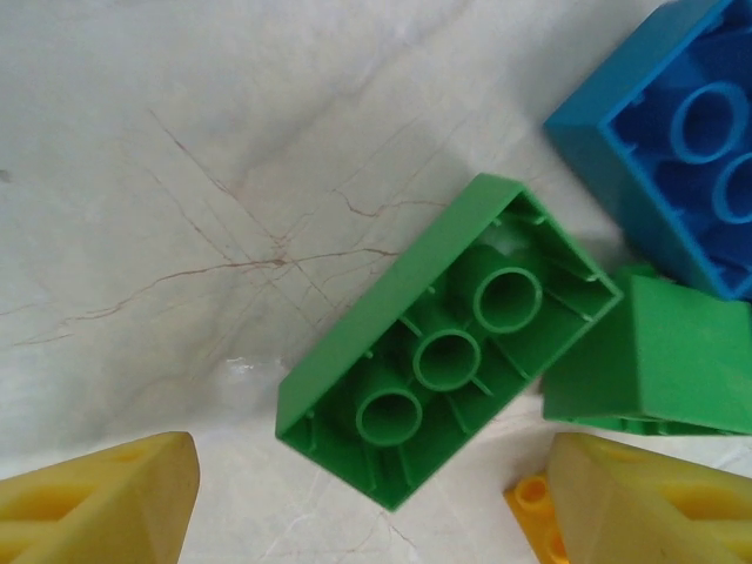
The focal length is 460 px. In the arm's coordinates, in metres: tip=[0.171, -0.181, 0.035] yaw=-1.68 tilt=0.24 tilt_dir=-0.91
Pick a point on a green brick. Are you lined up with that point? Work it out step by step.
Green brick: at (495, 293)
Spot straight below the gripper: (370, 446)
Error right in the picture ≈ 0.027 m
Error up in the picture ≈ 0.031 m
Picture right, in the arm's axes = (cos(yaw), sin(yaw)) = (cos(-1.68), sin(-1.68)) = (-0.109, -0.994)
Picture up, in the arm's axes = (-sin(yaw), cos(yaw)) = (0.994, -0.109)
Move = error right * picture right + error up * picture up = 0.027 * (-0.109, -0.994) + 0.031 * (0.994, -0.109) = (0.028, -0.030) m
Target = tip + move = (0.171, -0.181) + (0.028, -0.030) = (0.199, -0.211) m
Distance to move = sqrt(0.028^2 + (-0.030)^2) = 0.041 m
Lined up (within 0.02 m)? 0.041 >= 0.02, so no
